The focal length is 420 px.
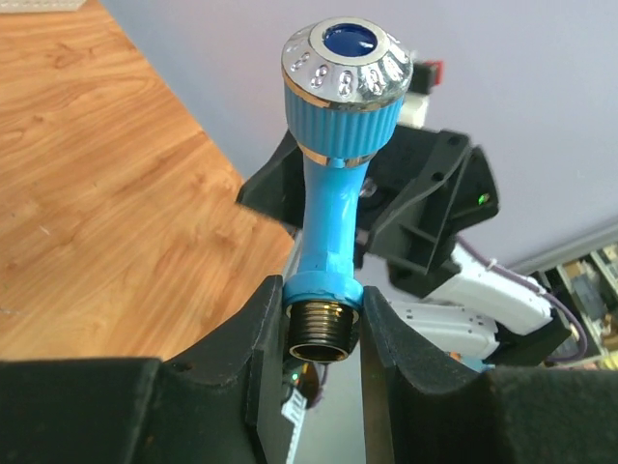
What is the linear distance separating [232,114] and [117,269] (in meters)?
0.404

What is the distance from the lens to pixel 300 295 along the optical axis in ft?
0.419

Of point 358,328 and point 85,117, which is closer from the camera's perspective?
point 358,328

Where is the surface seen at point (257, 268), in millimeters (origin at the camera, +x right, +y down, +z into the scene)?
(-81, 57, 662)

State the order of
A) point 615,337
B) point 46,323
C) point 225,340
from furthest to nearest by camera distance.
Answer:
point 615,337 > point 46,323 > point 225,340

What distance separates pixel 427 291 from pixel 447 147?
7.67 inches

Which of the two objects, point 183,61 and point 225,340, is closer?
point 225,340

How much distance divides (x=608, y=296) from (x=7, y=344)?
4.935 meters

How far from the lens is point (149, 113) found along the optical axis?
622 millimetres

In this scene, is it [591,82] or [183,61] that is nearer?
[591,82]

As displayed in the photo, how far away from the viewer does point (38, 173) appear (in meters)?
0.435

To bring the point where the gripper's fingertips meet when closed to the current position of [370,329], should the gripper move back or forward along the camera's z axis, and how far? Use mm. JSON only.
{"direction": "back", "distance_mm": 49}

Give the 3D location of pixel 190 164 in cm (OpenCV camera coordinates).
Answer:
(-18.1, -10.3, 64.8)

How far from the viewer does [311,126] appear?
0.125 meters

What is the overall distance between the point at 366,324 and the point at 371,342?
0.40 inches

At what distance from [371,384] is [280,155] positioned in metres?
0.216

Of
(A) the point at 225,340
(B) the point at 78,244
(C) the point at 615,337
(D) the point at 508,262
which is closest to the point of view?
(A) the point at 225,340

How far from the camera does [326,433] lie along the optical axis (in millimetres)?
617

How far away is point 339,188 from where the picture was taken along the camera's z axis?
0.146 m

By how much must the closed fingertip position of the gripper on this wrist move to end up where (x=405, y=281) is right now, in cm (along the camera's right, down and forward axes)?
(9.2, 3.0, 26.7)

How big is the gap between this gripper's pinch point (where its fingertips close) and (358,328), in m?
0.024

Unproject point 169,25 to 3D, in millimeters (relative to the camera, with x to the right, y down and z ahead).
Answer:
(-233, -346, 707)

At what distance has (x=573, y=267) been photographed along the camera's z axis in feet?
14.497

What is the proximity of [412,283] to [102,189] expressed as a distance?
1.204ft

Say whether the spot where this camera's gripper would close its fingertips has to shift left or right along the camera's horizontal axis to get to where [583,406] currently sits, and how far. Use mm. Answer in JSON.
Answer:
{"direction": "right", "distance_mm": 16}

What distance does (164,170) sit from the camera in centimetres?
59.2

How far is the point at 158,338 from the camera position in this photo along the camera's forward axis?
1.510 ft
